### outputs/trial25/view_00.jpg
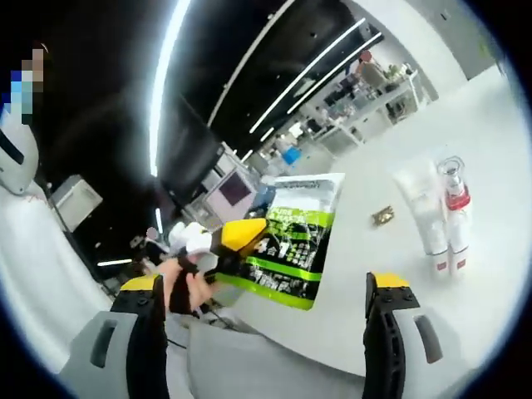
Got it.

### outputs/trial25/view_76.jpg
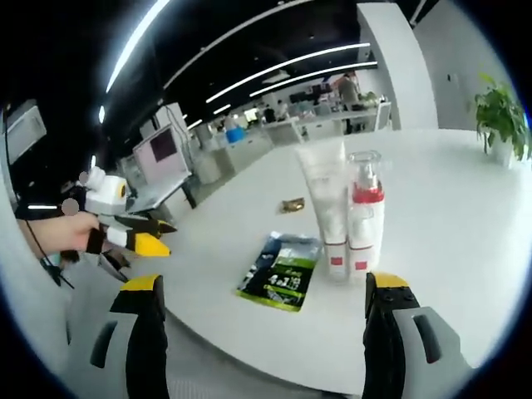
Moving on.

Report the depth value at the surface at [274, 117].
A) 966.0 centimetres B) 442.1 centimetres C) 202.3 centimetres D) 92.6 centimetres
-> B
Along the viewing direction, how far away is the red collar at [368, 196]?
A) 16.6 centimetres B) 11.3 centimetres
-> A
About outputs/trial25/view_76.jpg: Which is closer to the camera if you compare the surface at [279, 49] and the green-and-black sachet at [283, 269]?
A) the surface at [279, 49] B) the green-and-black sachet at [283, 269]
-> B
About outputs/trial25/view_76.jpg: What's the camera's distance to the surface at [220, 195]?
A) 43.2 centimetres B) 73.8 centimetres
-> B
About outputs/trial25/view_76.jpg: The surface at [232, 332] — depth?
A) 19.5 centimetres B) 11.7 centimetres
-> A
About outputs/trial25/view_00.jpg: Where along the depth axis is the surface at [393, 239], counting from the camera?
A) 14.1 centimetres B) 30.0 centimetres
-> B
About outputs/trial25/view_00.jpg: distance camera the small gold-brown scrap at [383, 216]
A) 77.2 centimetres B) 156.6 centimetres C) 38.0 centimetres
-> C
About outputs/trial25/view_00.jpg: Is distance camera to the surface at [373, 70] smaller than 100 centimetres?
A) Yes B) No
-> B
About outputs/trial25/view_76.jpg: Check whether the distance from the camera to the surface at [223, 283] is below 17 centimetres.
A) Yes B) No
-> B
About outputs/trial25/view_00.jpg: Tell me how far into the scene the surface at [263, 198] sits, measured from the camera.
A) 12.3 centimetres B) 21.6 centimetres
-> B
